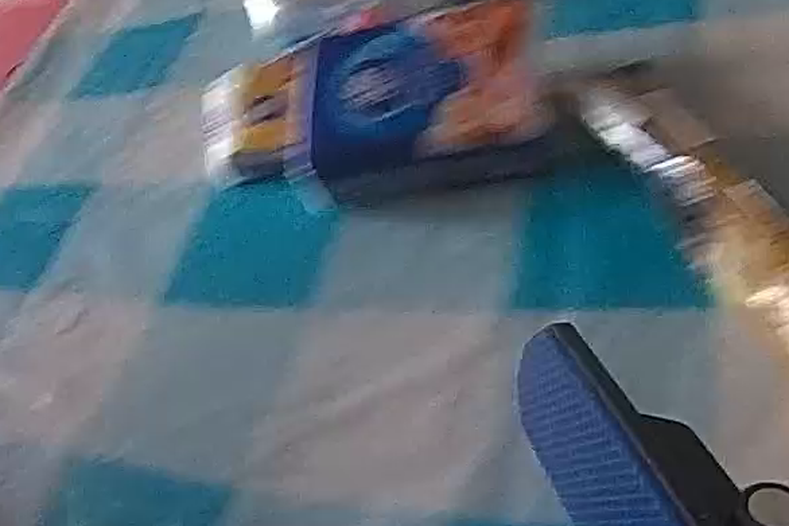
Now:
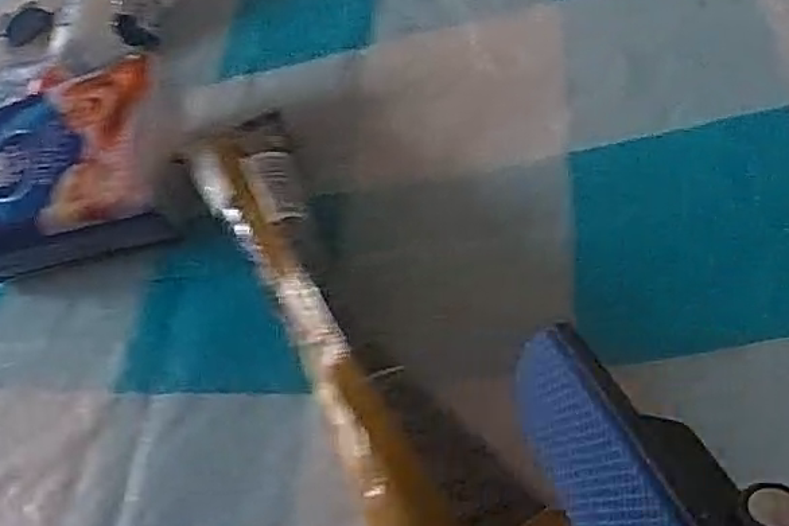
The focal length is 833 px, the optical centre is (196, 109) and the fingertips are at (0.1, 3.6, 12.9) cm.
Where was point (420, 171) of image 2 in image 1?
[771, 126]
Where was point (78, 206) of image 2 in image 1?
[465, 129]
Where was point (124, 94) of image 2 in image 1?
[505, 29]
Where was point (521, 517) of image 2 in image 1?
out of view
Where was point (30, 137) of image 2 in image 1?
[394, 61]
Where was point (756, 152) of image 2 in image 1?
out of view
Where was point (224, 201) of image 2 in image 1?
[628, 131]
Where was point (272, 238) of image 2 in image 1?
[702, 160]
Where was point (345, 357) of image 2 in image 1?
out of view
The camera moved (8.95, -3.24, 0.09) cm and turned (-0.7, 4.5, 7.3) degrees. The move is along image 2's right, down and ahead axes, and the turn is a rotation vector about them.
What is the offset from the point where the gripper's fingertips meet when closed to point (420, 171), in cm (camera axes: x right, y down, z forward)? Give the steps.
Same point in image 1: (771, 126)
Lens distortion: too large to triangulate
Depth ≈ 20.3 cm
Right of the camera ≈ 5.6 cm
Down from the camera ≈ 1.6 cm
From the fingertips = (right, down, depth) − fingertips = (5.6, 1.6, 20.3) − (0.1, 3.6, 12.9) = (5.5, -2.0, 7.4) cm
Would the fingertips close on that exact spot? no
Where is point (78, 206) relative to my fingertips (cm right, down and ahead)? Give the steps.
Same point in image 1: (465, 129)
Lens distortion: small
Without the rotation = (465, 129) rotated by (0.7, -4.5, -7.3) degrees = (394, 89)
Parallax in x = 394 − 78 = 316 px
Pixels from centre = 394 − 196 = 198 px
Depth = (focal length × move right − pixels from centre × move ahead) / parallax = (833 × 8.95 − 198 × 0.09) / 316 = (7455.35 − 17.82) / 316 = 7437.53 / 316 = 23.5 cm
Right of the camera = (x − centre x) × depth / focal length = (78 − 196) × 23.5 / 833 = -3.3 cm
Down from the camera = (y − centre y) × depth / focal length = (206 − 109) × 23.5 / 833 = 2.7 cm
From the fingertips = (right, down, depth) − fingertips = (-3.3, 2.7, 23.5) − (0.1, 3.6, 12.9) = (-3.4, -0.9, 10.6) cm
Would the fingertips close on that exact spot? no
